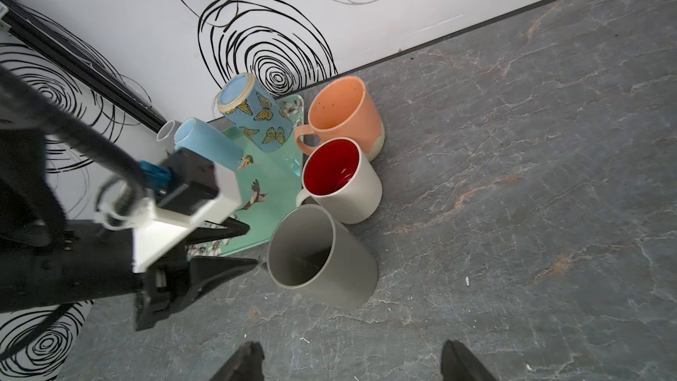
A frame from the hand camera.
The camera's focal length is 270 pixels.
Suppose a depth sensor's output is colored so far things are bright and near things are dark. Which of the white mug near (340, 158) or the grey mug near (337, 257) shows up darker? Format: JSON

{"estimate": "the grey mug"}

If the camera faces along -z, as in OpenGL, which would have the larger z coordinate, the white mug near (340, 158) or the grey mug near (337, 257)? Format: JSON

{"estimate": "the grey mug"}

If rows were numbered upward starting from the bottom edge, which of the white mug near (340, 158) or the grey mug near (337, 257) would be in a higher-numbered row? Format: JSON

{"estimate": "the white mug"}

